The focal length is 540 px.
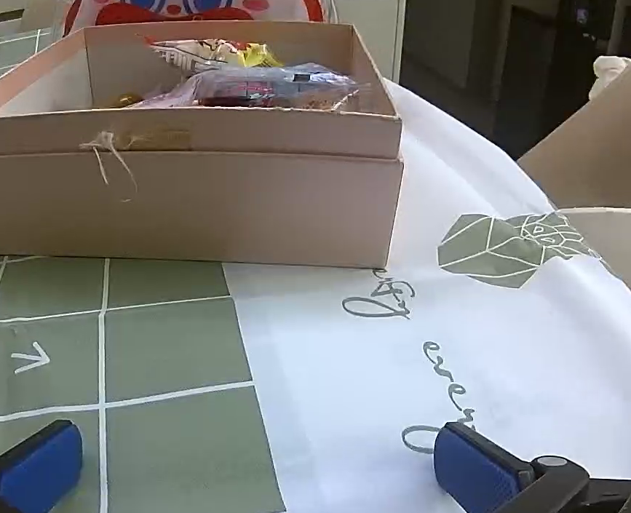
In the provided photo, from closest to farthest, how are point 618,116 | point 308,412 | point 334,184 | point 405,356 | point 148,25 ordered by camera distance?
point 308,412
point 405,356
point 334,184
point 148,25
point 618,116

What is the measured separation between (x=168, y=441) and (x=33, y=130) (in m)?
0.132

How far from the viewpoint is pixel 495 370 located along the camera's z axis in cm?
17.9

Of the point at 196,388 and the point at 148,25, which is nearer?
the point at 196,388

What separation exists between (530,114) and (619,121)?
167.1 centimetres

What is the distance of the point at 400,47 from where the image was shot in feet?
4.514

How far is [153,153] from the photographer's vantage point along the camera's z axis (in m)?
0.196

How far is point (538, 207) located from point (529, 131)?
2.005 metres

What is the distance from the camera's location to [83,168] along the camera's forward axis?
0.650ft

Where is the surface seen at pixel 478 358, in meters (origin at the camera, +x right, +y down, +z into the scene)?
(0.058, 0.035, 0.184)

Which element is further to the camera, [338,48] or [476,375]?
[338,48]

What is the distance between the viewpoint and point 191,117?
0.191 m

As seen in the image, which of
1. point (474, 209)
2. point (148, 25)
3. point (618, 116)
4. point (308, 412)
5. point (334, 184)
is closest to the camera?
point (308, 412)

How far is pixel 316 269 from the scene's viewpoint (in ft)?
0.731

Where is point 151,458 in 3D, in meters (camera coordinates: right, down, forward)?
(-0.046, 0.057, 0.141)

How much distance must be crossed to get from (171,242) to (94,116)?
6.1cm

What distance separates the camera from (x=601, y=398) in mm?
166

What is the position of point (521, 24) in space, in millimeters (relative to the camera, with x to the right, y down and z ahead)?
(851, -946, 1959)

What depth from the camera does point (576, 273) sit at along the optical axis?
21.8cm

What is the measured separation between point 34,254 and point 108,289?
49 millimetres

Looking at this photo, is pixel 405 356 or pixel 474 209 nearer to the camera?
pixel 405 356

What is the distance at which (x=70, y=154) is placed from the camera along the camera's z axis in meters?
0.195

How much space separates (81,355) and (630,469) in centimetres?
18.7
